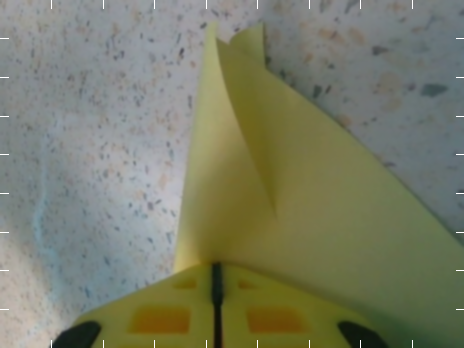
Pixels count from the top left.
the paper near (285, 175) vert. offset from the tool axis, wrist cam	Up: 34 millimetres.
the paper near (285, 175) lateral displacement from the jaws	Right: 14 millimetres.
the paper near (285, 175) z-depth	76 millimetres.
